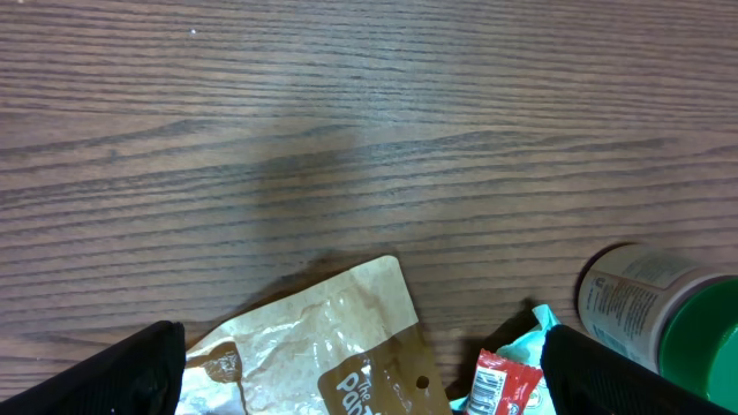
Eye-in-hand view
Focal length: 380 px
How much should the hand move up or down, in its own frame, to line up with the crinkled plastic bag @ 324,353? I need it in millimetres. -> Down by 81 mm.
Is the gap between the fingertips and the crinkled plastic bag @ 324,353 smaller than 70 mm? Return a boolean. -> False
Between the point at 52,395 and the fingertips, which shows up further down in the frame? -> The point at 52,395.
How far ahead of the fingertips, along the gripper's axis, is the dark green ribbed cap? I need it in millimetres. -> 43 mm.
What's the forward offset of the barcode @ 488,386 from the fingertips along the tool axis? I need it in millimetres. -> 71 mm.
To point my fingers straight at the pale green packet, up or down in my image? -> Down.
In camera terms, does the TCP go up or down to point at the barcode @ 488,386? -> Down.
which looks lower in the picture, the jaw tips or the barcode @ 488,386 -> The barcode @ 488,386.
